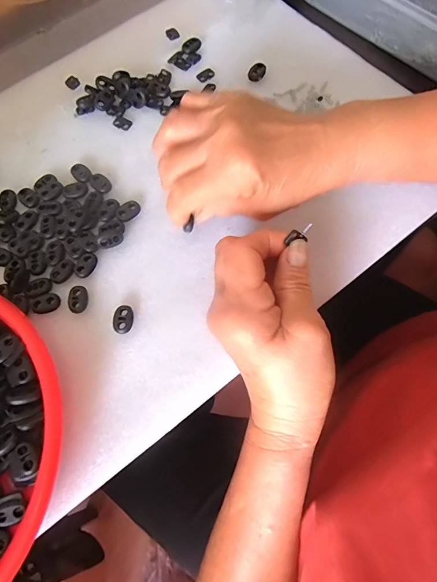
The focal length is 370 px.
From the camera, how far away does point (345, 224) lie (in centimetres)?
30.3

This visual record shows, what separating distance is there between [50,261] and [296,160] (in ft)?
0.685

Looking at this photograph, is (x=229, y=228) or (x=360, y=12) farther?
(x=360, y=12)

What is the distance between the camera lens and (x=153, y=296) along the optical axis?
29.5cm

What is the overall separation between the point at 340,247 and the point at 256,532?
21.1 cm

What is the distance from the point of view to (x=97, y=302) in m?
0.295

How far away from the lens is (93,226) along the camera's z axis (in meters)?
0.316

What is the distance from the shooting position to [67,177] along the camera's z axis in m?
0.336

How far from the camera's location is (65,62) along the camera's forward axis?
37.7 centimetres

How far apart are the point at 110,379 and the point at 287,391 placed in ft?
0.428

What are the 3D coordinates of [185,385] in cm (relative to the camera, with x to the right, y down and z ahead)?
(-2.4, 6.9, 27.0)

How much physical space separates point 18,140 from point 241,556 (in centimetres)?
39.1

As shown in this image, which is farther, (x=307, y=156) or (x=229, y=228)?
(x=229, y=228)

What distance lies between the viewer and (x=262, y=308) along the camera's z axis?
0.685 ft

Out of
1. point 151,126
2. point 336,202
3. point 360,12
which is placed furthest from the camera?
point 360,12

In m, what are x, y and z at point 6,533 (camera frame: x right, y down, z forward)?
(-0.133, 0.153, 0.234)

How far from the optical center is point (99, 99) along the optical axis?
0.361m

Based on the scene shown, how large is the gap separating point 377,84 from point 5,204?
1.192 feet

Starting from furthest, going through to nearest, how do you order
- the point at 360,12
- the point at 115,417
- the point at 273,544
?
the point at 360,12 > the point at 115,417 > the point at 273,544

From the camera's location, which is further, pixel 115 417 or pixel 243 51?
pixel 243 51

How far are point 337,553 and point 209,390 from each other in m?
0.121

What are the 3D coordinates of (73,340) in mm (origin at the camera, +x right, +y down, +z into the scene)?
(-111, 38, 284)

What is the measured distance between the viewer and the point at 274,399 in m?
0.224
